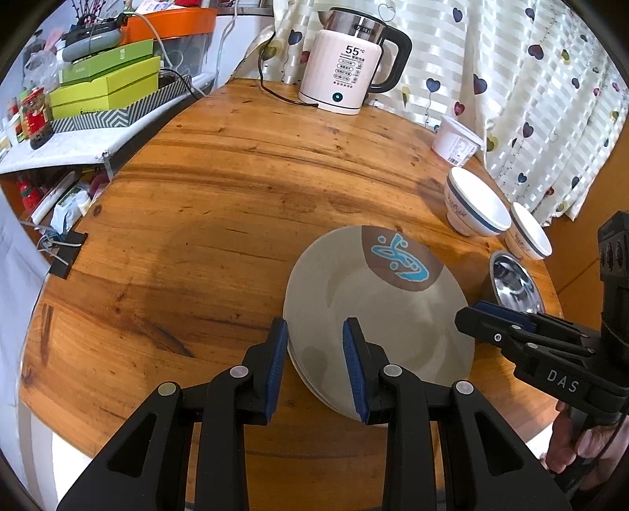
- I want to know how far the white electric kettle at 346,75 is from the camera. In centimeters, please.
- About 36.1 centimeters.
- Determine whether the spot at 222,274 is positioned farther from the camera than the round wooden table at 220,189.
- No.
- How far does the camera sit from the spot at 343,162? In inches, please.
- About 12.0 inches.
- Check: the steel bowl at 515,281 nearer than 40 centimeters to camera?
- Yes.
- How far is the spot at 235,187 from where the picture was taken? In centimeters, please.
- About 22.8 centimeters.
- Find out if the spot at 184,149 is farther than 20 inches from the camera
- No.
